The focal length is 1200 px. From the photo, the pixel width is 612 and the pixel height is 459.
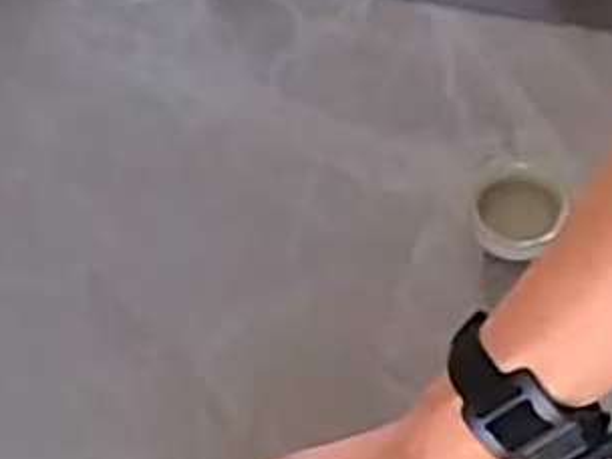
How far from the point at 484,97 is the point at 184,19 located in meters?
0.207

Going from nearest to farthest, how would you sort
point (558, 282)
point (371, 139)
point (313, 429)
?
point (558, 282) → point (313, 429) → point (371, 139)

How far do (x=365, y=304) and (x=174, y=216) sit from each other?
5.17 inches

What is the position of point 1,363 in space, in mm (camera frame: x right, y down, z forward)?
(-177, 78, 694)

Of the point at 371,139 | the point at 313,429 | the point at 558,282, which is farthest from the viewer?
the point at 371,139

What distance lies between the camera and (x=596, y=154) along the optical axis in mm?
725

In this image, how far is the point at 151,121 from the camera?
0.769m

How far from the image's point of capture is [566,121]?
74.7cm

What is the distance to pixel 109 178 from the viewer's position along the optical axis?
74.9 cm

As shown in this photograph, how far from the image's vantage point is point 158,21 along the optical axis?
0.805m

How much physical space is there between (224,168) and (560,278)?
12.73 inches

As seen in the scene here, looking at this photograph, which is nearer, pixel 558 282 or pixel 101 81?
pixel 558 282

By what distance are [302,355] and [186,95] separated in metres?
0.194

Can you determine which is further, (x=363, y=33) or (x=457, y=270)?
(x=363, y=33)

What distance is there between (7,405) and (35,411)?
1.7cm

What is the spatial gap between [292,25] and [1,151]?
0.682ft

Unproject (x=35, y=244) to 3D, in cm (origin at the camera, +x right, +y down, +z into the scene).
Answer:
(-16.6, 0.9, 73.2)

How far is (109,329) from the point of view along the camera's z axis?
0.704m

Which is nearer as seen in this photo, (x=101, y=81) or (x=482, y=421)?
(x=482, y=421)

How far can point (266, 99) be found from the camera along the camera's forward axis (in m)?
0.766

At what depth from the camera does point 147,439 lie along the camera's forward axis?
67.2 centimetres

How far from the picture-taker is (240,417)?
677mm

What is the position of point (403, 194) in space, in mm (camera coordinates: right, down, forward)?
(60, -21, 730)
